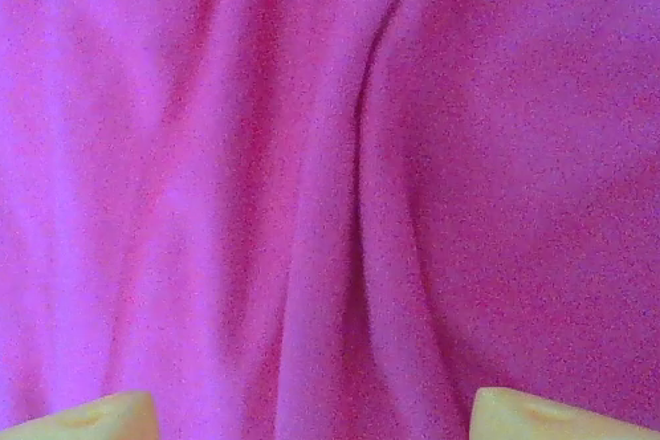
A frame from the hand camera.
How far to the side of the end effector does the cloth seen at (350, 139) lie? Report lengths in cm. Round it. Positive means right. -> 1
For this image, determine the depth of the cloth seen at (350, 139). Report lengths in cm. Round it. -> 12
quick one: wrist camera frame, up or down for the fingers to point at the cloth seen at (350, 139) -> up
